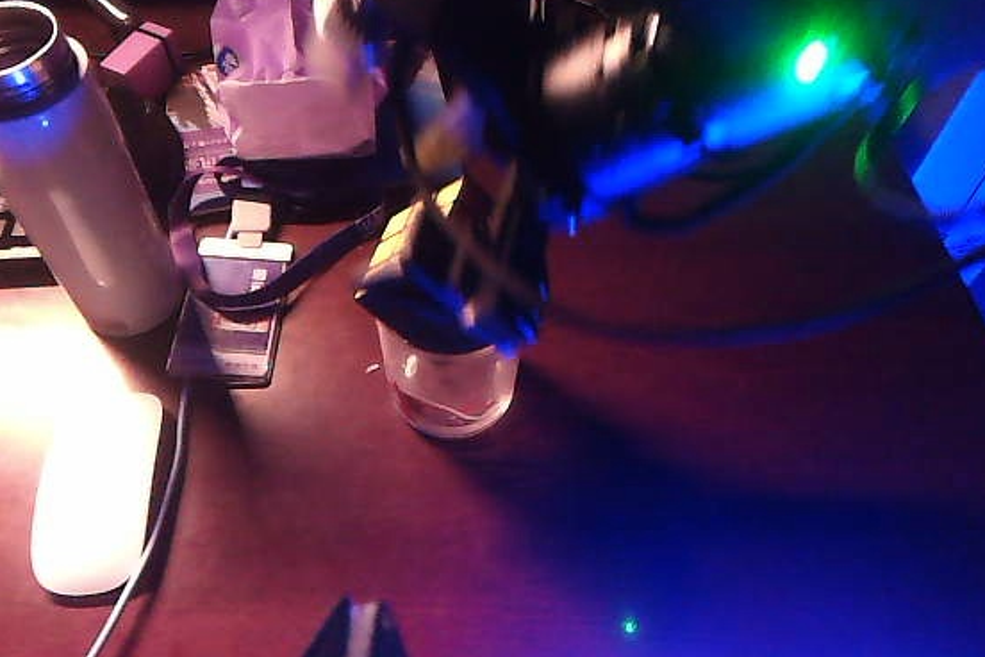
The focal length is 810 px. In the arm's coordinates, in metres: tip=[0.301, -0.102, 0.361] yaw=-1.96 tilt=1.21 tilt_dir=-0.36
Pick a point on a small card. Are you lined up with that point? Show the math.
Small card: at (232, 325)
Where the gripper would land if lowered straight down: below the image
Gap right in the image ≈ -0.143 m
Gap up in the image ≈ 0.273 m
Image right, in the arm's axes = (cos(yaw), sin(yaw)) = (cos(-1.96), sin(-1.96)) = (-0.379, -0.925)
Image up, in the arm's axes = (-sin(yaw), cos(yaw)) = (0.925, -0.379)
Move = gap right · image right + gap up · image up = -0.143 · (-0.379, -0.925) + 0.273 · (0.925, -0.379) = (0.307, 0.029) m
New position = tip + move = (0.301, -0.102) + (0.307, 0.029) = (0.608, -0.073) m
Distance to move = √(0.307² + 0.029²) = 0.308 m
Lined up (within 0.02 m)? 0.308 ≥ 0.02, so no
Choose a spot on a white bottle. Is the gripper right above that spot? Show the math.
White bottle: at (61, 163)
Where the gripper would land if lowered straight down: below the image
Gap right in the image ≈ -0.188 m
Gap up in the image ≈ 0.263 m
Image right, in the arm's axes = (cos(yaw), sin(yaw)) = (cos(-1.96), sin(-1.96)) = (-0.379, -0.925)
Image up, in the arm's axes = (-sin(yaw), cos(yaw)) = (0.925, -0.379)
Move = gap right · image right + gap up · image up = -0.188 · (-0.379, -0.925) + 0.263 · (0.925, -0.379) = (0.315, 0.074) m
New position = tip + move = (0.301, -0.102) + (0.315, 0.074) = (0.616, -0.028) m
Distance to move = √(0.315² + 0.074²) = 0.324 m
Lined up (within 0.02 m)? 0.324 ≥ 0.02, so no
